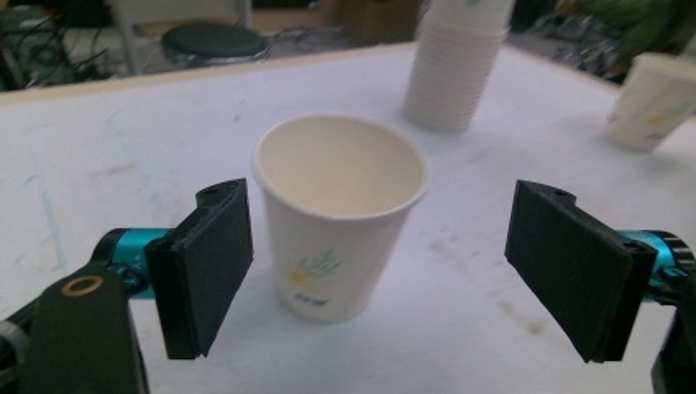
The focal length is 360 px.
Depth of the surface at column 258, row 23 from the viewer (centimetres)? 245.1
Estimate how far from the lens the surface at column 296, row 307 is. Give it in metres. 0.173
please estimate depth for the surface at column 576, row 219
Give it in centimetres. 7.9
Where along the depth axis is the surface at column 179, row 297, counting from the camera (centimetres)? 6.9
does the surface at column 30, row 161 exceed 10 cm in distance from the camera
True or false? True.
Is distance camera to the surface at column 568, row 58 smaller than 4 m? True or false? True.
